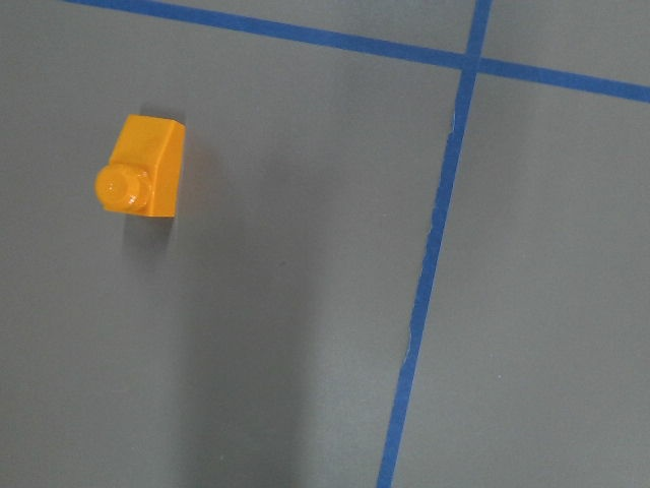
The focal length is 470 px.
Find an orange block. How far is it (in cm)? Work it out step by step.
Position in the image: (138, 182)
Opposite edges: (109, 161), (180, 170)
Size in pixels = √((180 - 109)² + (170 - 161)²) = 72 px
Real size ≈ 4.4 cm
Distance from the camera = focal length · real size / size in pixels = 470 · 4.4 / 72 = 28.7 cm
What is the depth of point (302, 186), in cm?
31.8
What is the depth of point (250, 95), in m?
0.316
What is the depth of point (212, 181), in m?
0.321
